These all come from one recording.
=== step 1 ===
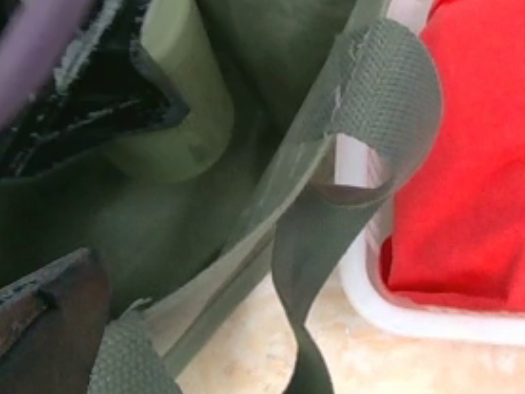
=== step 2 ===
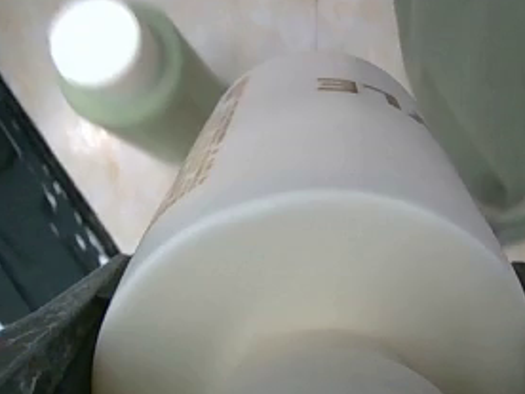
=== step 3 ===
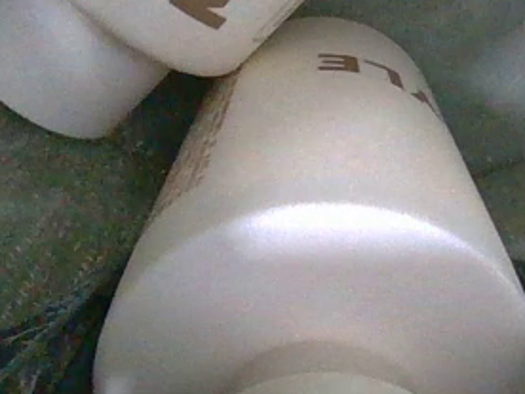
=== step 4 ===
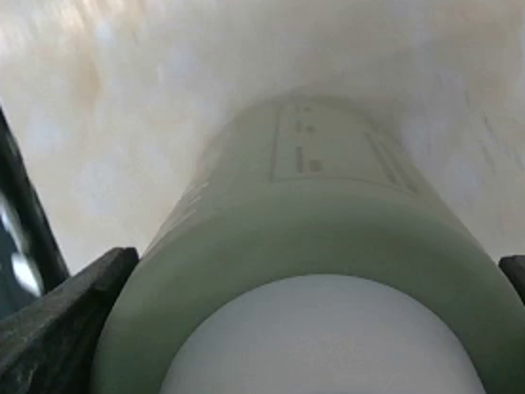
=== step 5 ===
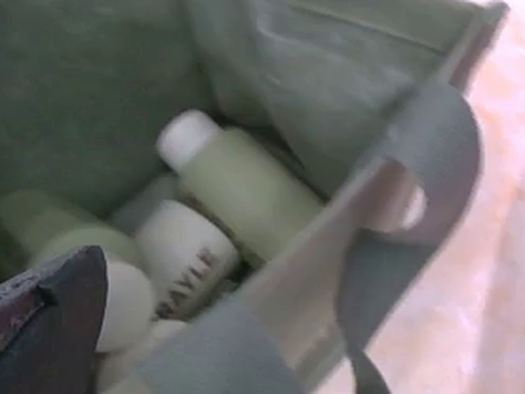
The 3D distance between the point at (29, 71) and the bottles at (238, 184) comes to 155mm.
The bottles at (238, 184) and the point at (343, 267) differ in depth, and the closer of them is the point at (343, 267).
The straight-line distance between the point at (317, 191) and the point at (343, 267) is 165mm.
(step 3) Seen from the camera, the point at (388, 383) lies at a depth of 88mm.
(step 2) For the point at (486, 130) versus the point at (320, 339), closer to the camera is the point at (320, 339).
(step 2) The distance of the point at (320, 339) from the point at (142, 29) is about 293mm.
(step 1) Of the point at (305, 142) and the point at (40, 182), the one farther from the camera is the point at (40, 182).
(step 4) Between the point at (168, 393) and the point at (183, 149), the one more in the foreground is the point at (168, 393).
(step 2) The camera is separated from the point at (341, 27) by 510mm.
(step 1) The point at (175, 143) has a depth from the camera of 371mm.
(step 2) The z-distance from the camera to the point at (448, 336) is 106mm.
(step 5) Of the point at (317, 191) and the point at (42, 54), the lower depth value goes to the point at (42, 54).
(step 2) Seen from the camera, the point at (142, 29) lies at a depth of 370mm.
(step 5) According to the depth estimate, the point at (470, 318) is 535mm from the camera.
